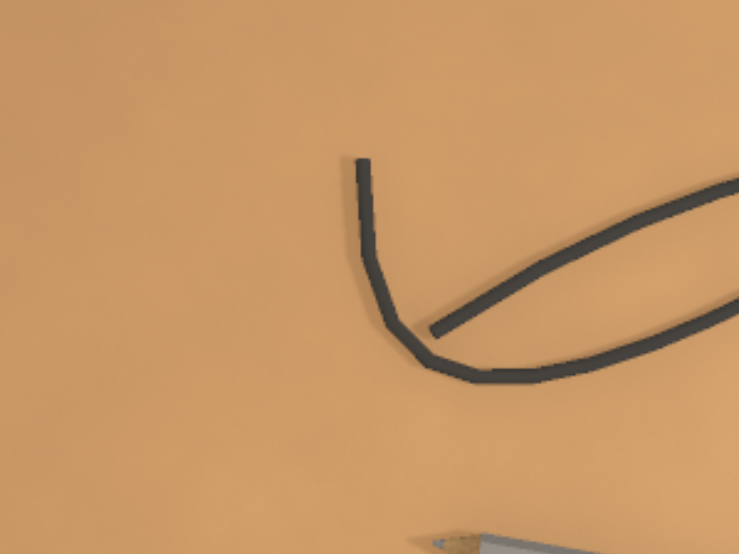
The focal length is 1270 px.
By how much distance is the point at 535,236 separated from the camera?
0.369 m

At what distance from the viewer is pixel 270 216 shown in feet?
1.205

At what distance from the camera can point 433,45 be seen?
0.379 metres

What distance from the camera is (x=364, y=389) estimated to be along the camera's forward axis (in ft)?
1.178

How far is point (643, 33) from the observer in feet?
1.254

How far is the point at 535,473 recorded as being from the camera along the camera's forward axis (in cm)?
35.6

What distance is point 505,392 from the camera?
0.360 metres

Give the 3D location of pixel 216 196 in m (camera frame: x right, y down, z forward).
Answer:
(-0.044, -0.023, 0.368)

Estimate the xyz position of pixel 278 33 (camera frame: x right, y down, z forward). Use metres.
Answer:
(-0.027, -0.072, 0.377)

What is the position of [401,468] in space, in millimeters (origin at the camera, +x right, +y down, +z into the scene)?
(9, 53, 355)

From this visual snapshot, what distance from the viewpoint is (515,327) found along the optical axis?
364mm

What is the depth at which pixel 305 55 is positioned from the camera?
376 mm
